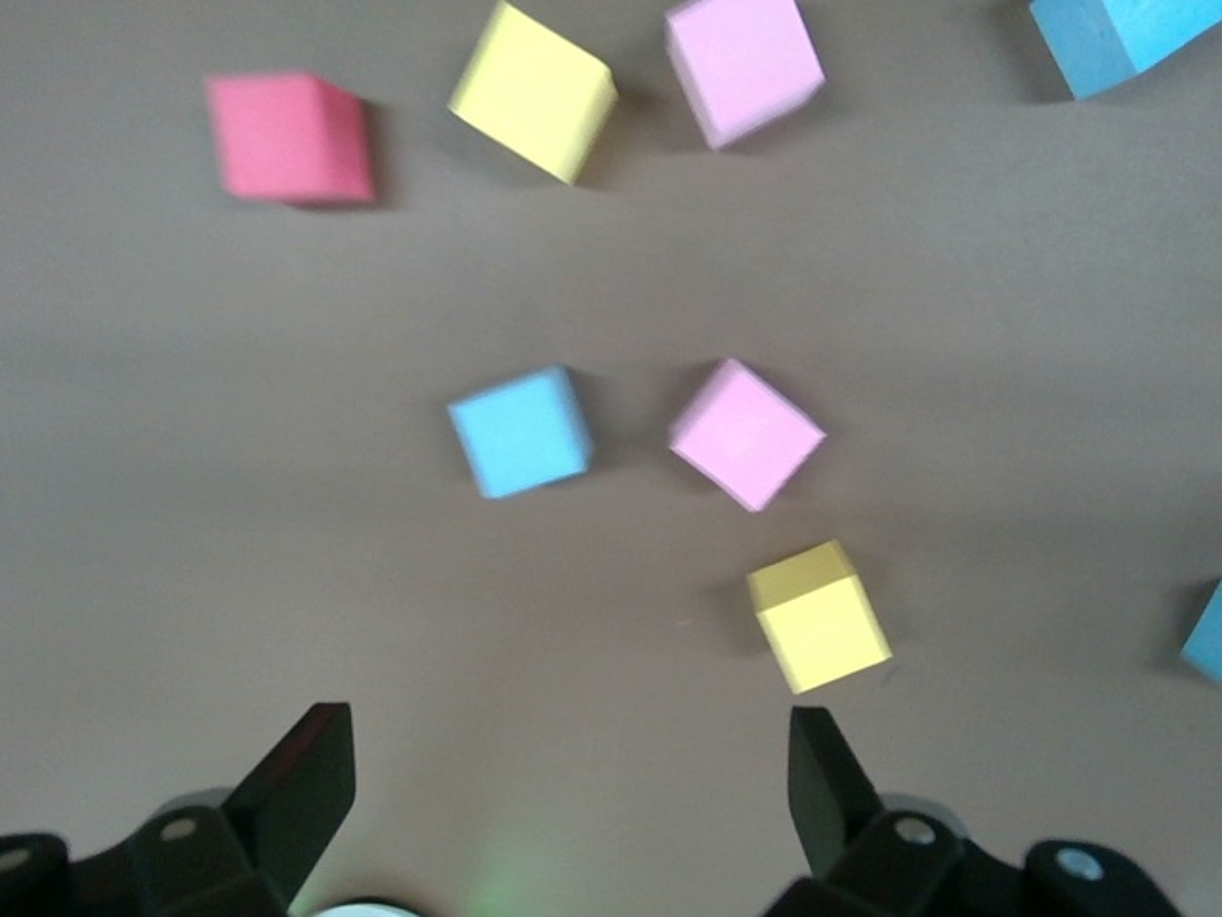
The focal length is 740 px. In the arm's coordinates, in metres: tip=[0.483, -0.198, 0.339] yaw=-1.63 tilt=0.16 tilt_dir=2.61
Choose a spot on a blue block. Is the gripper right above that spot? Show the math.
Blue block: pixel (524, 434)
Going straight down, the gripper lands at: (637, 443)
Gap right in the image: about -0.064 m
Gap up in the image: about 0.018 m
Image right, in the arm's axes = (cos(yaw), sin(yaw)) = (cos(-1.63), sin(-1.63)) = (-0.059, -0.998)
Image up, in the arm's axes = (-sin(yaw), cos(yaw)) = (0.998, -0.059)
Move = gap right * image right + gap up * image up = -0.064 * (-0.059, -0.998) + 0.018 * (0.998, -0.059) = (0.022, 0.063) m
Goal = tip + move = (0.483, -0.198) + (0.022, 0.063) = (0.505, -0.135) m
Length of the move = sqrt(0.022^2 + 0.063^2) = 0.067 m
Lined up (within 0.02 m)? 0.067 >= 0.02, so no
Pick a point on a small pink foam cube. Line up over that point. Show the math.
Small pink foam cube: pixel (745, 58)
Going straight down, the gripper lands at: (637, 443)
Gap right in the image: about 0.062 m
Gap up in the image: about 0.216 m
Image right, in the arm's axes = (cos(yaw), sin(yaw)) = (cos(-1.63), sin(-1.63)) = (-0.059, -0.998)
Image up, in the arm's axes = (-sin(yaw), cos(yaw)) = (0.998, -0.059)
Move = gap right * image right + gap up * image up = 0.062 * (-0.059, -0.998) + 0.216 * (0.998, -0.059) = (0.212, -0.075) m
Goal = tip + move = (0.483, -0.198) + (0.212, -0.075) = (0.695, -0.273) m
Length of the move = sqrt(0.212^2 + (-0.075)^2) = 0.225 m
Lined up before moving (within 0.02 m)? 0.225 >= 0.02, so no
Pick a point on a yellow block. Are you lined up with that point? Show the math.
Yellow block: pixel (531, 90)
Going straight down, the gripper lands at: (637, 443)
Gap right in the image: about -0.049 m
Gap up in the image: about 0.204 m
Image right, in the arm's axes = (cos(yaw), sin(yaw)) = (cos(-1.63), sin(-1.63)) = (-0.059, -0.998)
Image up, in the arm's axes = (-sin(yaw), cos(yaw)) = (0.998, -0.059)
Move = gap right * image right + gap up * image up = -0.049 * (-0.059, -0.998) + 0.204 * (0.998, -0.059) = (0.206, 0.037) m
Goal = tip + move = (0.483, -0.198) + (0.206, 0.037) = (0.689, -0.161) m
Length of the move = sqrt(0.206^2 + 0.037^2) = 0.209 m
Lined up (within 0.02 m)? 0.209 >= 0.02, so no
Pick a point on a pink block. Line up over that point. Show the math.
Pink block: pixel (287, 128)
Going straight down, the gripper lands at: (637, 443)
Gap right in the image: about -0.188 m
Gap up in the image: about 0.192 m
Image right, in the arm's axes = (cos(yaw), sin(yaw)) = (cos(-1.63), sin(-1.63)) = (-0.059, -0.998)
Image up, in the arm's axes = (-sin(yaw), cos(yaw)) = (0.998, -0.059)
Move = gap right * image right + gap up * image up = -0.188 * (-0.059, -0.998) + 0.192 * (0.998, -0.059) = (0.203, 0.176) m
Goal = tip + move = (0.483, -0.198) + (0.203, 0.176) = (0.686, -0.022) m
Length of the move = sqrt(0.203^2 + 0.176^2) = 0.269 m
Lined up before moving (within 0.02 m)? 0.269 >= 0.02, so no
